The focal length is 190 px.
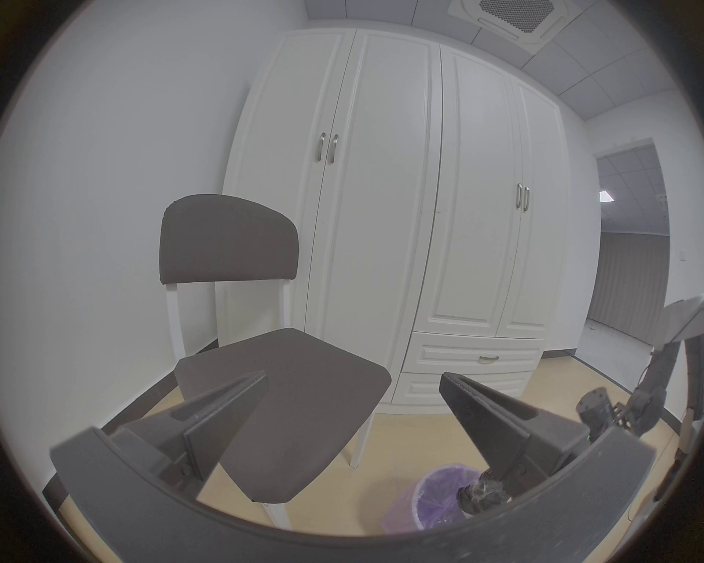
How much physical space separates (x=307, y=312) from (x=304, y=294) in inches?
2.74

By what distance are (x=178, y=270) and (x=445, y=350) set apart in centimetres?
88.1

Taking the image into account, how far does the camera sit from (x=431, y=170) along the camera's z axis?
57.8 cm

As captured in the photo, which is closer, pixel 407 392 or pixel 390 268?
pixel 390 268

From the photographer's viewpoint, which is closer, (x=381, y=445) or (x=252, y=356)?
(x=252, y=356)

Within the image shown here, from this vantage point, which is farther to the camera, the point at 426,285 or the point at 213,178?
the point at 213,178

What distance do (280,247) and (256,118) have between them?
0.567 metres

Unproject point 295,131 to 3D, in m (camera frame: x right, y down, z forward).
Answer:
(-0.202, -0.548, 0.562)

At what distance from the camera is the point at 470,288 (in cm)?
65.2

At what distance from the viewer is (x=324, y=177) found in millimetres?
595

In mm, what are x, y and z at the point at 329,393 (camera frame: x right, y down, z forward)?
(-42, 212, 331)

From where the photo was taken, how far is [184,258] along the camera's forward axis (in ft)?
1.028

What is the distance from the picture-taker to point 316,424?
0.254 meters

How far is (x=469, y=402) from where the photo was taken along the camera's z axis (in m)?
0.063

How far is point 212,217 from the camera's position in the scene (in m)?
0.354

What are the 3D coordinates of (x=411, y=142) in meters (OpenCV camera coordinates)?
(0.215, -0.498, 0.561)

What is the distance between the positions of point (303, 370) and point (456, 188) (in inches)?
29.31

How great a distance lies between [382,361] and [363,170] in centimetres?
70.5

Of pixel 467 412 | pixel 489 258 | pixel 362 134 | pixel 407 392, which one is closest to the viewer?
pixel 467 412

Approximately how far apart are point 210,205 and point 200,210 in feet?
0.089

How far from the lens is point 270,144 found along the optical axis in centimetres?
57.2

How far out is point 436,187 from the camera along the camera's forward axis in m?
0.589

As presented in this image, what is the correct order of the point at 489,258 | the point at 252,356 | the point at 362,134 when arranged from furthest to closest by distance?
the point at 489,258 → the point at 362,134 → the point at 252,356
